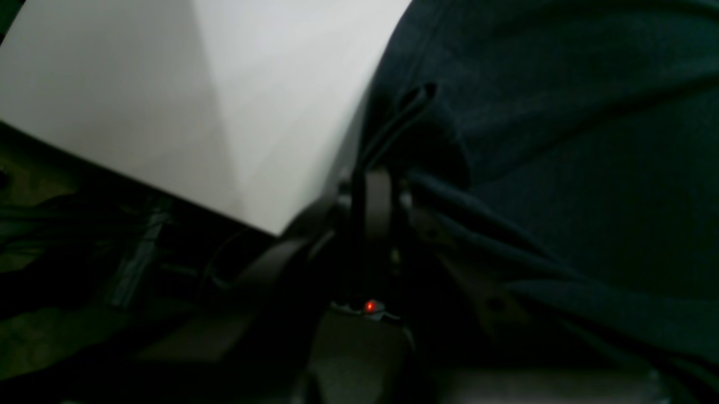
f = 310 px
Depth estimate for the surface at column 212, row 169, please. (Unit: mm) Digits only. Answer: 162
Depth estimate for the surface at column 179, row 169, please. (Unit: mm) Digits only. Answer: 160
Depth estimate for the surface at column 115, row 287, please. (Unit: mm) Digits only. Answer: 805
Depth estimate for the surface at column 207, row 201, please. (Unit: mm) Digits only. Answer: 160
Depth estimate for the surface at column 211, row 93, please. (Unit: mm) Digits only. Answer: 166
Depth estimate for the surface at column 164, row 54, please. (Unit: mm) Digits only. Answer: 166
